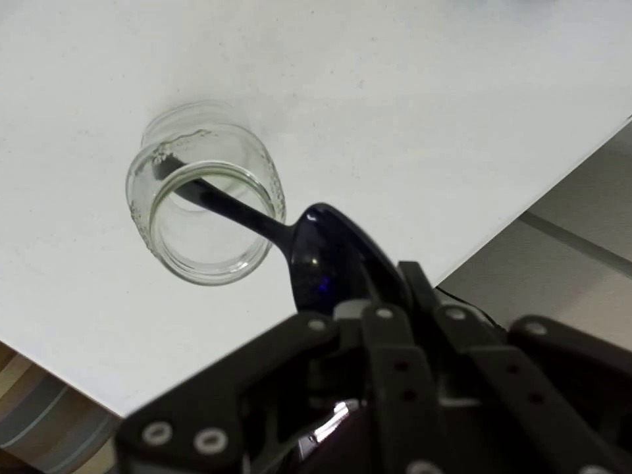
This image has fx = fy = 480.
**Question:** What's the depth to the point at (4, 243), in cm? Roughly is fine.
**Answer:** Roughly 37 cm.

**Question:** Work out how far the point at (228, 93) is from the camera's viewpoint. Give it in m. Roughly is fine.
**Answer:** Approximately 0.37 m.

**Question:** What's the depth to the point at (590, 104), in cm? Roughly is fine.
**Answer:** The depth is 45 cm.

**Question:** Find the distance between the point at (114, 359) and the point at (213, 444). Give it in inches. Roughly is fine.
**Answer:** 15 in or so.

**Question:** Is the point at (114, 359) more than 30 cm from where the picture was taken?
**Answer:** yep

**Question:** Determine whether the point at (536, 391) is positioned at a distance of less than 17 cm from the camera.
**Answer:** yep

